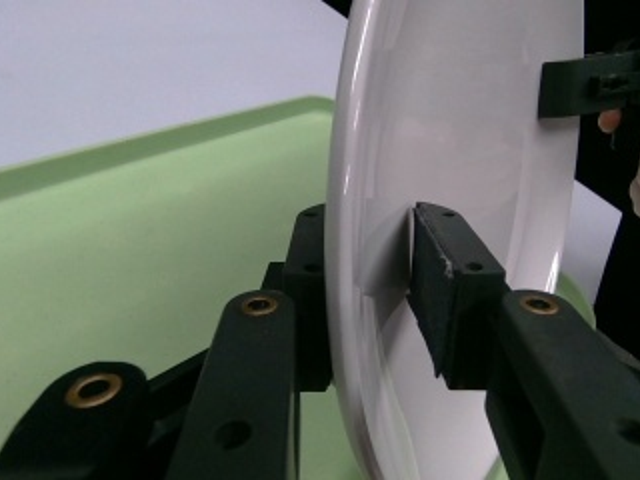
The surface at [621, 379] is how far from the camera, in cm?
It's 5.4 centimeters away.
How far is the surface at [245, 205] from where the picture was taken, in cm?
24.9 centimeters or so.
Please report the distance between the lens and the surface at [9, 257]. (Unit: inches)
7.1 inches or so.
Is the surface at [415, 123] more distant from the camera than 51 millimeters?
yes
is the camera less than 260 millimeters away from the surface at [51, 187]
yes
